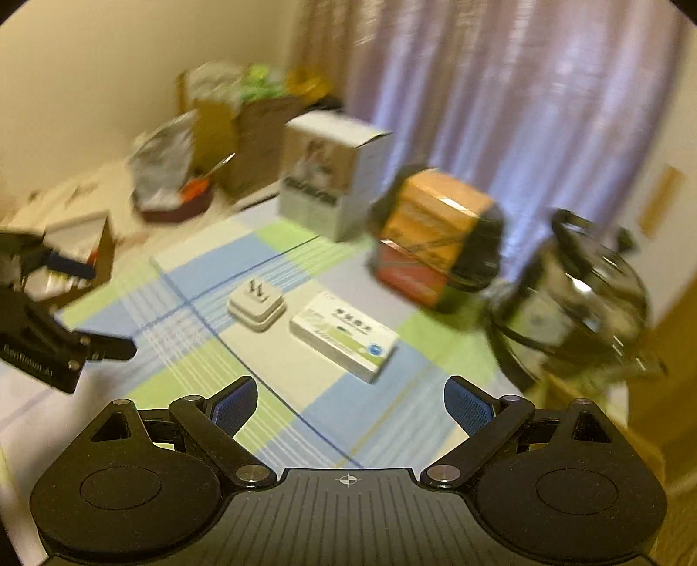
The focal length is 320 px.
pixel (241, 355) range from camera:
37.3 cm
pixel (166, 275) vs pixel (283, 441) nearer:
Pixel (283, 441)
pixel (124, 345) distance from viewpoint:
18.4 cm
